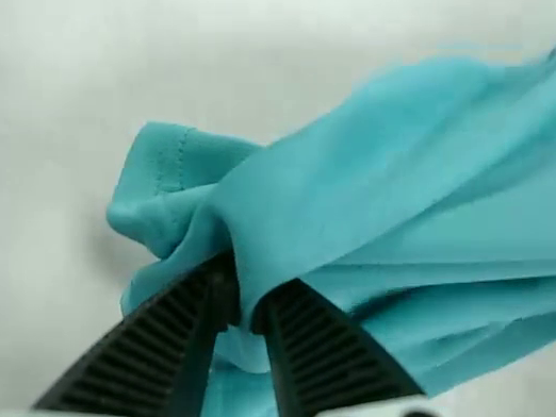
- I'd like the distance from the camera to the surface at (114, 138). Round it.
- around 0.21 m
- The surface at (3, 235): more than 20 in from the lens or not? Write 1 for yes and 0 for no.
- 0
